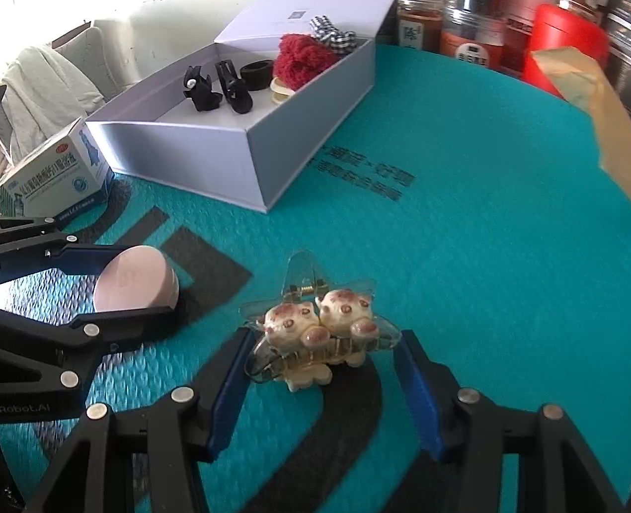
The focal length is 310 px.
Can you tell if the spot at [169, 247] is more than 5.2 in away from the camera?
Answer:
yep
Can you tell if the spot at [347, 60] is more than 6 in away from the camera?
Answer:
yep
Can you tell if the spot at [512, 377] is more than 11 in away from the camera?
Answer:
nope
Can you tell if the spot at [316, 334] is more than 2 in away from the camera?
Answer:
yep
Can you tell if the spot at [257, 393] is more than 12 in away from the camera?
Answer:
nope
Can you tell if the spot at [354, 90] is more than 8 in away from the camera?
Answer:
yep
